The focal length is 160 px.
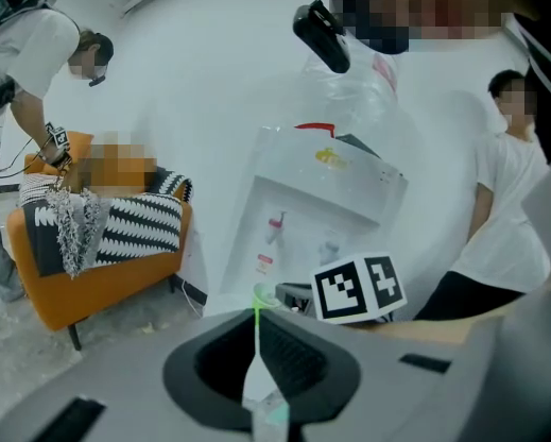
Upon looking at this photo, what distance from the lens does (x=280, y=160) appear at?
274 millimetres

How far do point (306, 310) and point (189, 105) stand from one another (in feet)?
3.22

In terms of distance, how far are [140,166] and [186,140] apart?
25.3cm

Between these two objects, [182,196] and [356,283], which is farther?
[182,196]

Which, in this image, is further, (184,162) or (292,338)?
(184,162)

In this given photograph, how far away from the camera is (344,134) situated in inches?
11.65

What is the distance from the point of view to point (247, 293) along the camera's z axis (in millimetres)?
351

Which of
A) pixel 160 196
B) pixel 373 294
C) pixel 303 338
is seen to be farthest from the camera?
pixel 160 196

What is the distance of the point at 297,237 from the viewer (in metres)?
0.32

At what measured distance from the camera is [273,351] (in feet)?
0.26

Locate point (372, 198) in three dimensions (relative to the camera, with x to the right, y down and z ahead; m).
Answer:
(0.163, -0.040, 0.252)

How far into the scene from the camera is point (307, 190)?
0.27 meters

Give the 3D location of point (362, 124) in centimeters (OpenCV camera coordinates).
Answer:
(18.1, -19.8, 28.7)

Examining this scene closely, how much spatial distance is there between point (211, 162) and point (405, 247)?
2.676 feet

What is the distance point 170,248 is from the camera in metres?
0.54

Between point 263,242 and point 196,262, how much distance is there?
58.6 centimetres

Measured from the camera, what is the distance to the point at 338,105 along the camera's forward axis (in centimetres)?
28.4

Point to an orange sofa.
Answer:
(100, 273)
